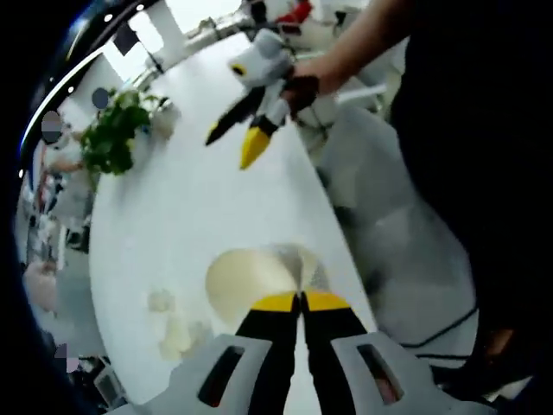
I'd like the distance from the camera to the spot at pixel <247, 137>.
Depth: 0.189 meters.
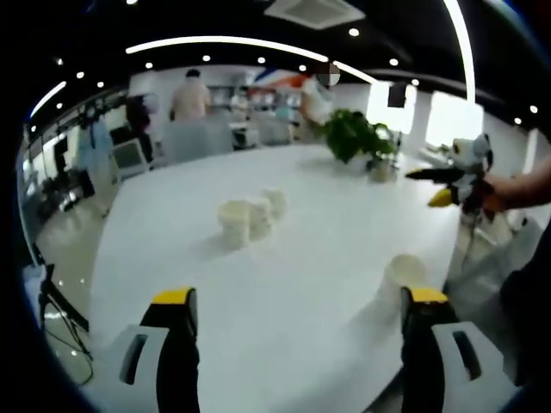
I'd like the distance from the camera to the spot at pixel <330, 167>.
Depth: 0.910 meters.
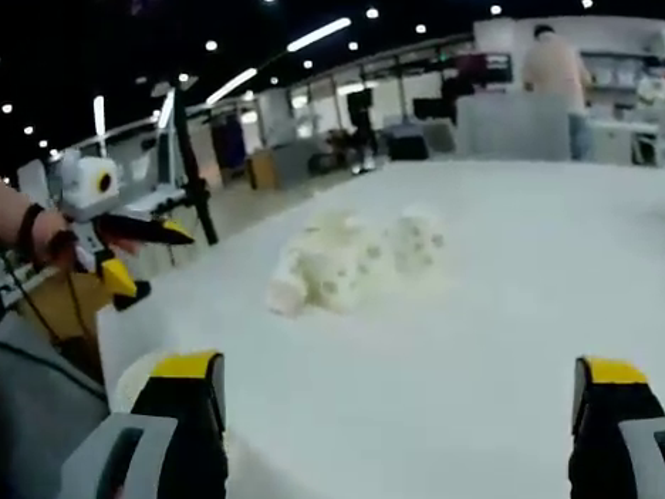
I'd like the distance from the camera to the spot at pixel <587, 326>.
Depth: 0.209 meters.
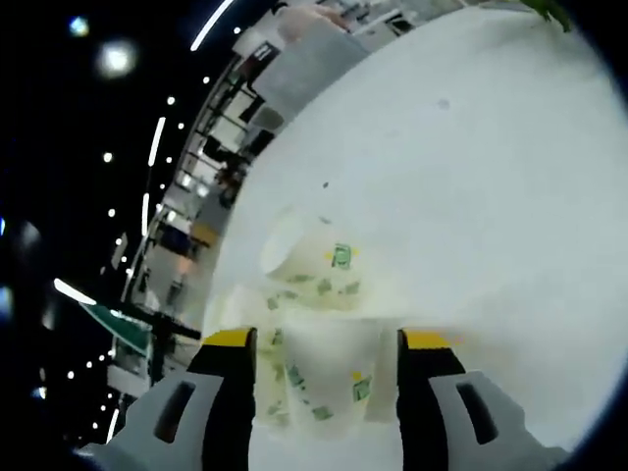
I'd like the distance from the camera to the spot at pixel <341, 96>.
Depth: 0.472 meters.
